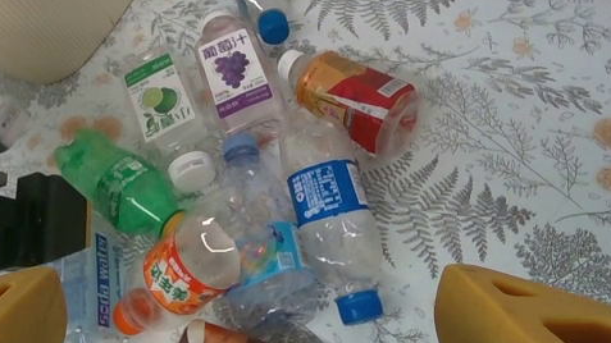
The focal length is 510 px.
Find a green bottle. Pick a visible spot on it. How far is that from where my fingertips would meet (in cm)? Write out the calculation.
Where the fingertips would meet: at (250, 291), depth ~ 9.4 cm
Green bottle: at (127, 191), depth ~ 42.1 cm
Ahead = object depth - fingertip depth = 42.1 - 9.4 = 32.7 cm
Right of the fingertips ~ -10.1 cm
Down from the fingertips ~ 3.6 cm
Distance = sqrt(ahead**2 + right**2 + down**2) = sqrt(32.7**2 + (-10.1)**2 + 3.6**2) = 34.4 cm
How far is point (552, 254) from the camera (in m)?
0.358
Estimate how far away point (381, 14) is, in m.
0.517
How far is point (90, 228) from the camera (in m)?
0.367
